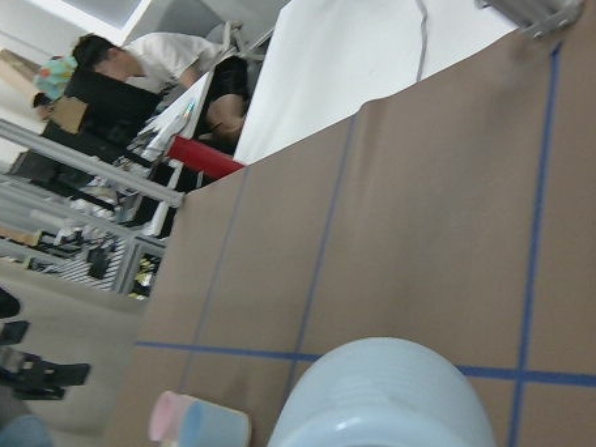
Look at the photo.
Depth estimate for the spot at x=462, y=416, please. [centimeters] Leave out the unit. 15.6
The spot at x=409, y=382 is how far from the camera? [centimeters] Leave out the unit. 16.5
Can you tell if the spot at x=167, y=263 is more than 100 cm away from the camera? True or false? True.
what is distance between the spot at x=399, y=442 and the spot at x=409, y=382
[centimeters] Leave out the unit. 2.8
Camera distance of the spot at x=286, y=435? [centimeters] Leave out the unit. 15.6
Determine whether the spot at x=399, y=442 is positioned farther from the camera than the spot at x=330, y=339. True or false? False.
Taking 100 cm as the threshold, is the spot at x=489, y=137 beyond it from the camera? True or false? False.
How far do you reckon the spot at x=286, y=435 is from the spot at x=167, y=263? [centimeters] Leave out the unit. 145.6
